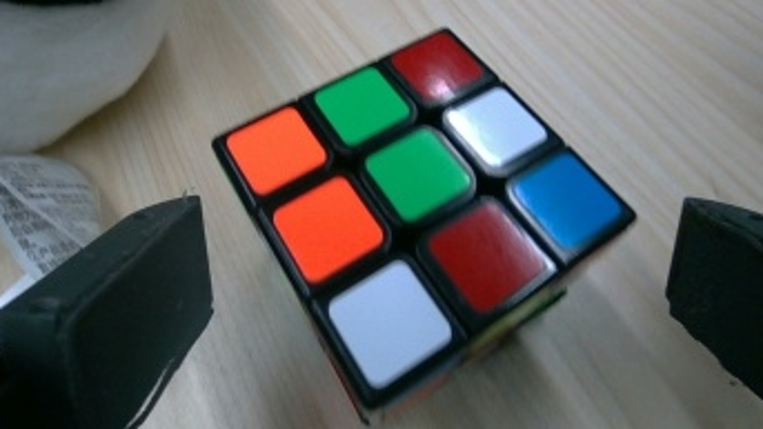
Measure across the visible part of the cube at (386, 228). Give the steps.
True size: about 6.0 cm
Edges: (292, 281), (557, 135)
Size in pixels = sqrt((557 - 292)^2 + (281 - 135)^2) = 303 px
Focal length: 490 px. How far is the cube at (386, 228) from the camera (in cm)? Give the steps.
Distance from the camera = focal length * true size / size in pixels = 490 * 6.0 / 303 = 9.7 cm
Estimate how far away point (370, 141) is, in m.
0.100
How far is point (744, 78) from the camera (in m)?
0.177
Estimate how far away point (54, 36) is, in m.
0.124
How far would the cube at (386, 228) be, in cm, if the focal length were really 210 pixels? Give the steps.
Distance from the camera = focal length * true size / size in pixels = 210 * 6.0 / 303 = 4.2 cm
